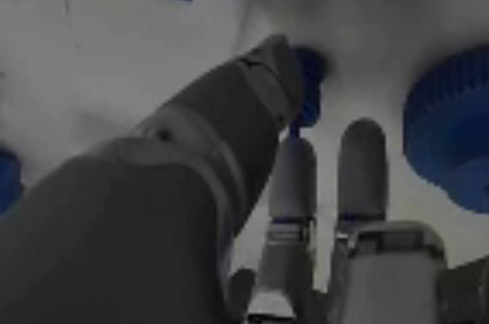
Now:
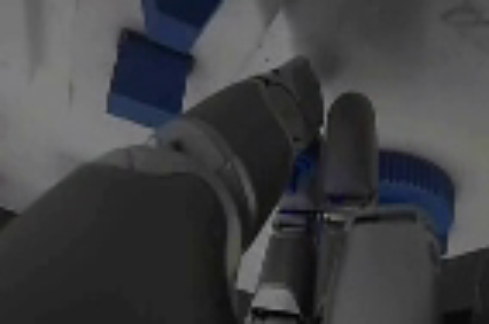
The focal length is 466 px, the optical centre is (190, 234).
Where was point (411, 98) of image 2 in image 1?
out of view
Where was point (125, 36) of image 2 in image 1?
out of view
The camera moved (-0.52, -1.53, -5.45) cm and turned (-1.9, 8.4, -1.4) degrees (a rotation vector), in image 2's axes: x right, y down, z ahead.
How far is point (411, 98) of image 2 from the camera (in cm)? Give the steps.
Match in image 1: out of view, so can't triangulate
Estimated depth ≈ 13.0 cm
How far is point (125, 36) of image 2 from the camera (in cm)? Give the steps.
Match in image 1: out of view, so can't triangulate
Estimated depth ≈ 12.5 cm
